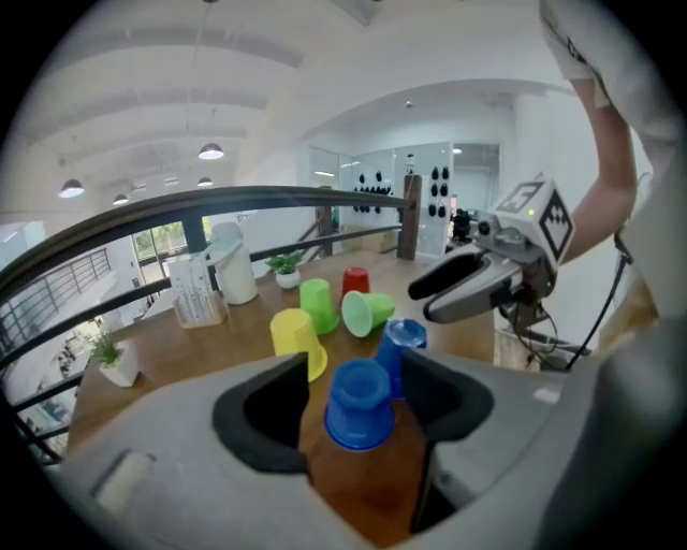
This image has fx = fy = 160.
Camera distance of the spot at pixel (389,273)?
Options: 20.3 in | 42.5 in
20.3 in
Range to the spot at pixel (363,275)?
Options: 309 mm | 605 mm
309 mm
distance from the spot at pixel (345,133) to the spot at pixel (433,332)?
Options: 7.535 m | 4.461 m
4.461 m
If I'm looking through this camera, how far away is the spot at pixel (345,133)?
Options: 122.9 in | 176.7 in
122.9 in
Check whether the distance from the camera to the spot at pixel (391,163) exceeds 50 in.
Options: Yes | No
Yes
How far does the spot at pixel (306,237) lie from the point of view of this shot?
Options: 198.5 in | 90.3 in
90.3 in
